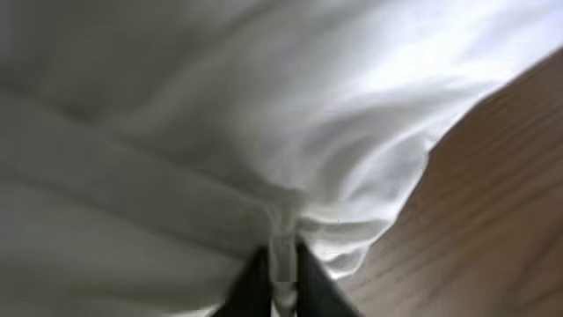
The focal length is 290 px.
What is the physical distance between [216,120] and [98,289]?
0.070 meters

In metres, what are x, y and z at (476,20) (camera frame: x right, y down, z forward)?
(0.069, -0.050, 0.101)

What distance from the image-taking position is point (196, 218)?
96mm

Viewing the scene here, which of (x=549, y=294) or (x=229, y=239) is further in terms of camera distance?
(x=549, y=294)

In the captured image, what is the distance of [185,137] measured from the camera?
89 millimetres

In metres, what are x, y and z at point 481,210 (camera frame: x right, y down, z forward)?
(0.091, 0.024, 0.130)

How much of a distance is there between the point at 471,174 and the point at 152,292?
13.6cm

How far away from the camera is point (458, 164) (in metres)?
0.119

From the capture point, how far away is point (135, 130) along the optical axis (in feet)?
0.280

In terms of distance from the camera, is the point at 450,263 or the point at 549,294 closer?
the point at 450,263

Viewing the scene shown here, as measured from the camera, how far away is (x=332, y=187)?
0.340 ft

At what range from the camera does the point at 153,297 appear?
100mm

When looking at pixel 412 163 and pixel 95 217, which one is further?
pixel 412 163

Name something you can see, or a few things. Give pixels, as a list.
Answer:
- white cloth (283, 263)

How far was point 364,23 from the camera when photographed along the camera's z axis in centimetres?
9.2

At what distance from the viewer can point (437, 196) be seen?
0.397 feet

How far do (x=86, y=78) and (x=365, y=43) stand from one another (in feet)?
0.279

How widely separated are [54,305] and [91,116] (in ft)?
0.211
